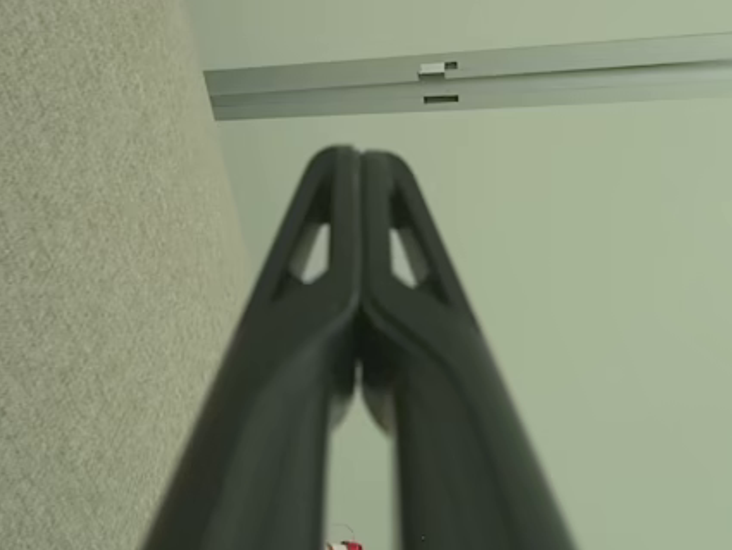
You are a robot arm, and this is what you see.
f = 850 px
For the spot at (142, 75) and the spot at (722, 221), whose distance to the camera is larger? spot at (722, 221)
Would you say the spot at (138, 106) sits under 200 mm away from the camera? Answer yes or no. no
Need to know if the spot at (37, 376) is further from the camera than the spot at (722, 164). Answer yes or no. no
Determine whether the spot at (588, 511) is positioned farther from the camera than the spot at (722, 138). Answer yes or no. yes
Q: distance between the spot at (722, 164) and the spot at (142, 75)? (Unit: mm) Digits only. 538
